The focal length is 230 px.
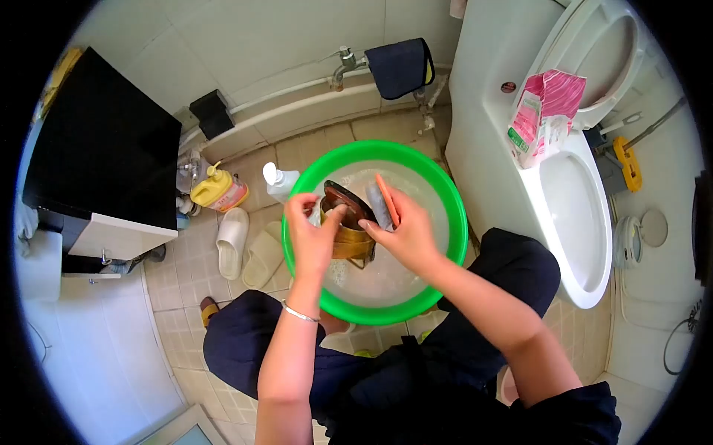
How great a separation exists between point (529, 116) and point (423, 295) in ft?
1.312

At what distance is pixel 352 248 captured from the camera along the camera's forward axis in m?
0.349

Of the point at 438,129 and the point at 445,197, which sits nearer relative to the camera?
the point at 445,197

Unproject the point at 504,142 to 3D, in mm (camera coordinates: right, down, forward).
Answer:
(289, -176, 379)

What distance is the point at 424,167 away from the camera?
44.9 centimetres

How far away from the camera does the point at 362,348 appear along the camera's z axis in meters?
0.691

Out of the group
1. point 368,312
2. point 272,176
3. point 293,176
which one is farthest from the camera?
point 293,176

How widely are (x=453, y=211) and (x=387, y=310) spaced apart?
245 mm

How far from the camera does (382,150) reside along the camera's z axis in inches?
17.34

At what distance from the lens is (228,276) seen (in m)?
0.711

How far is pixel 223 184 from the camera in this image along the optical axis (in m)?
0.596

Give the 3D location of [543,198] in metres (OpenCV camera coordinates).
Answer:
(0.369, -0.060, 0.358)

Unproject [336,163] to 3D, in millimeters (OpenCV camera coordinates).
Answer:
(-55, -129, 445)

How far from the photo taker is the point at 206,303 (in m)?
0.696

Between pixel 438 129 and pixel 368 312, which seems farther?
pixel 438 129

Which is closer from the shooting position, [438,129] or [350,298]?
[350,298]

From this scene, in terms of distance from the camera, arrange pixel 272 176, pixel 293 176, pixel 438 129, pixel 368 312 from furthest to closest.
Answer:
pixel 438 129 > pixel 293 176 > pixel 272 176 > pixel 368 312

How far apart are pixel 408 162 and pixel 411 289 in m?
0.297

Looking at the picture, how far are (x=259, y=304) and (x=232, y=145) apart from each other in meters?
0.650

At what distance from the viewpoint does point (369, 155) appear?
1.450ft

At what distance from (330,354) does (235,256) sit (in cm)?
50.0

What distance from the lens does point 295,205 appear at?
1.021ft

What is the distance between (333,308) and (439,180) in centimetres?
33.9
